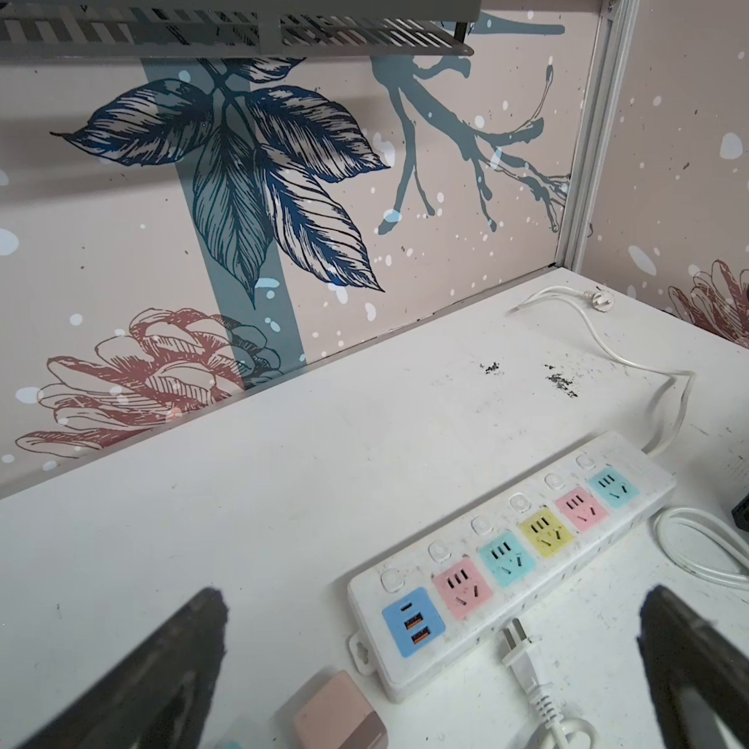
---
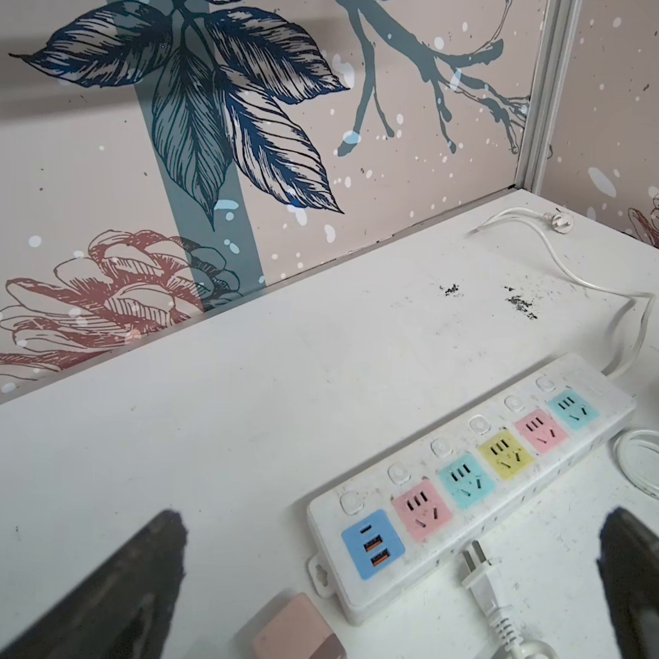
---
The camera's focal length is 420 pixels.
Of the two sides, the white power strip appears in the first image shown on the right.
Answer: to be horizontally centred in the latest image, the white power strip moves left.
